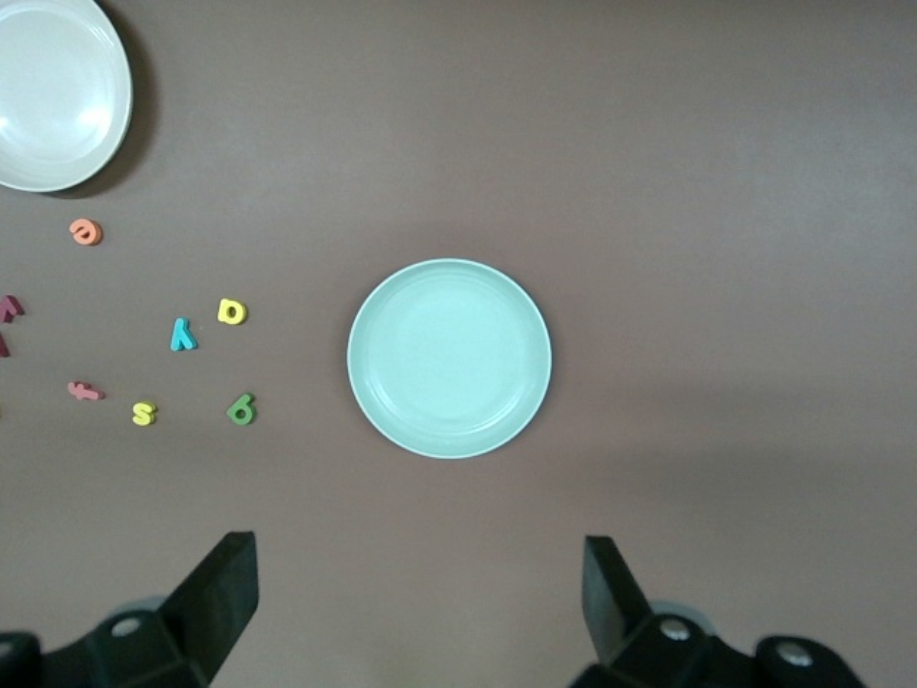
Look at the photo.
**Question:** What planar move lines the claw up with the blue plate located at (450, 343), no forward motion in inches?
**Answer:** right by 0.1 in; up by 0.7 in

**Question:** what's the forward distance to the blue plate from the fingertips along the gripper's axis
In inches, please.
**Answer:** 15.7 in

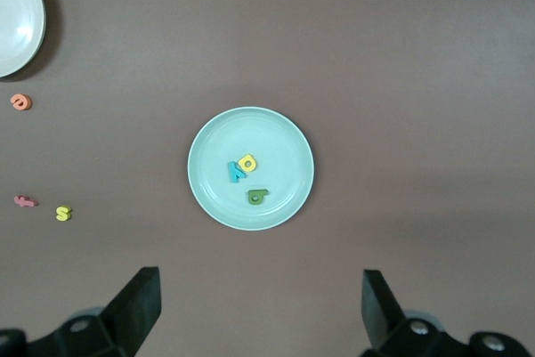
**Question:** What planar move lines the claw up with the blue plate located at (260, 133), no forward motion in inches?
**Answer:** left by 1.1 in; up by 1.7 in

**Question:** what's the forward distance to the blue plate from the fingertips along the gripper's axis
In inches, please.
**Answer:** 15.6 in

